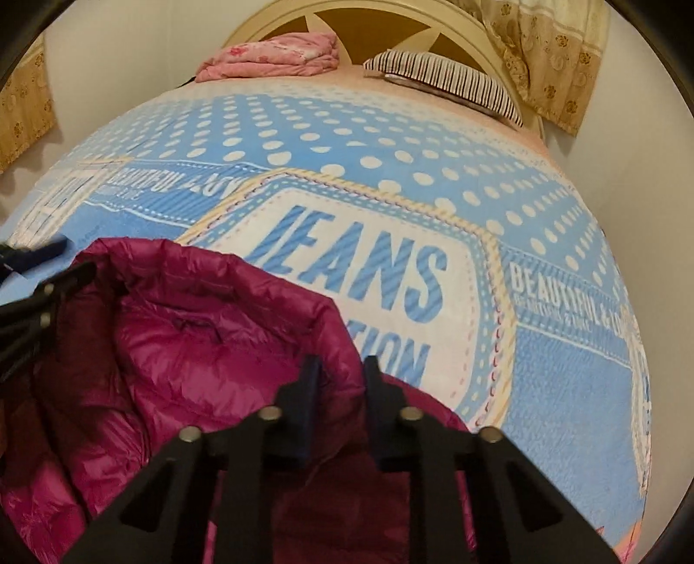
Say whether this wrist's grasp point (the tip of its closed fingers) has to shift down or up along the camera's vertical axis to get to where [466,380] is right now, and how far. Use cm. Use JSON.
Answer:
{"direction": "down", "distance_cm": 2.8}

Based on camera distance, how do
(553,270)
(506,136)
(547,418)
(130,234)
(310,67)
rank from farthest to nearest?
1. (310,67)
2. (506,136)
3. (553,270)
4. (130,234)
5. (547,418)

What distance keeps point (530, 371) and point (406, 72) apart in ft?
3.460

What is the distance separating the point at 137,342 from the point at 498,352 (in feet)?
0.914

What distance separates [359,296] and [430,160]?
0.292 m

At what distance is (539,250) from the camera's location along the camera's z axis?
0.279 meters

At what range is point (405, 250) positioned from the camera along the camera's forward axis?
243 millimetres

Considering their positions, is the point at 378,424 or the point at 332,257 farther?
the point at 332,257

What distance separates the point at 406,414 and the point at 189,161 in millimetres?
409

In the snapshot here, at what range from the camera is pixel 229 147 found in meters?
0.335

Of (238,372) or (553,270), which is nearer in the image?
(238,372)

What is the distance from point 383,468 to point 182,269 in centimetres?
15.6

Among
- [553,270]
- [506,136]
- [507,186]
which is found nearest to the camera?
[553,270]

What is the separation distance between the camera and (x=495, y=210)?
312mm

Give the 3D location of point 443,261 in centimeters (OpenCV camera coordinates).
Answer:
(10.0, -3.3, 24.1)

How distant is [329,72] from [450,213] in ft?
3.143

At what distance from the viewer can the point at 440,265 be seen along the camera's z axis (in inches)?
9.36

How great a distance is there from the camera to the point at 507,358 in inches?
7.46

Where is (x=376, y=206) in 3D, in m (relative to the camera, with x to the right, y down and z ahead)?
(0.040, -0.097, 0.275)

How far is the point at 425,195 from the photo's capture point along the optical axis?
301mm

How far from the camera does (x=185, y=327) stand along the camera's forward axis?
0.159 metres

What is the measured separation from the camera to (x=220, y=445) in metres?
0.066

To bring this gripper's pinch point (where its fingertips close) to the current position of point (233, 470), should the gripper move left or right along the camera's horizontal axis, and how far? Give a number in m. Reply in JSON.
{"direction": "left", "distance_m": 0.027}

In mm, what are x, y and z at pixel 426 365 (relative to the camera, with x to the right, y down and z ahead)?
(64, 51, 183)

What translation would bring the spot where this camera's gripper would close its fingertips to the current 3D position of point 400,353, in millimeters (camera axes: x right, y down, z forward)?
(43, 5, 57)

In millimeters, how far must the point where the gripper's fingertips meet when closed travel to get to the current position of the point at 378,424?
55

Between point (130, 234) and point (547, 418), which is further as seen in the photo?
point (130, 234)
